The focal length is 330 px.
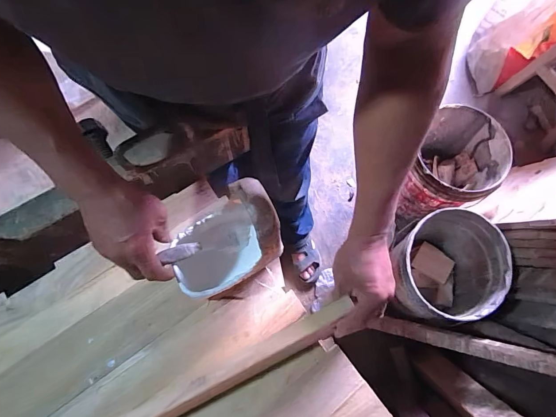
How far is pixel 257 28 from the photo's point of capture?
0.818 ft

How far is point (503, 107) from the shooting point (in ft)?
4.833

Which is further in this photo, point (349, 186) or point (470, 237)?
point (349, 186)

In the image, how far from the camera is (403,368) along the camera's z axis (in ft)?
3.523

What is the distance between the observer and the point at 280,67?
312 millimetres

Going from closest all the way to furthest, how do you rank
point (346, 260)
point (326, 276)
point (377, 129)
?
point (377, 129), point (346, 260), point (326, 276)

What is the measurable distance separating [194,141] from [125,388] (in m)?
0.373

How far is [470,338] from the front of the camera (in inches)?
32.24

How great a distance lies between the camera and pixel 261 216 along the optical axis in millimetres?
360

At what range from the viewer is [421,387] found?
101.0cm

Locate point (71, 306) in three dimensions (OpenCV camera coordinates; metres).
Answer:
(-0.310, 0.148, 0.531)

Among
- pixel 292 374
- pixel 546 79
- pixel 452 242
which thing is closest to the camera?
pixel 292 374

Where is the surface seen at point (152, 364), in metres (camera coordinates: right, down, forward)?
(-0.177, 0.224, 0.489)

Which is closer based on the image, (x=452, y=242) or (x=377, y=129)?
(x=377, y=129)

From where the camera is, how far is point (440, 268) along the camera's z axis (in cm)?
109.3

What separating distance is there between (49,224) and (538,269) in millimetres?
1170

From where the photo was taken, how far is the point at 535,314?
938 mm

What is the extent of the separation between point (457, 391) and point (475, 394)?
0.050 m

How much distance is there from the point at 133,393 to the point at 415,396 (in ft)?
2.936

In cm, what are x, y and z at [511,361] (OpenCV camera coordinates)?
(56.2, 36.8, 73.7)

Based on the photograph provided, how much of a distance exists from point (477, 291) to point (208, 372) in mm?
930

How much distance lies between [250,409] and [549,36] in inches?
72.98

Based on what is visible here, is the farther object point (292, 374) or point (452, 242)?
point (452, 242)
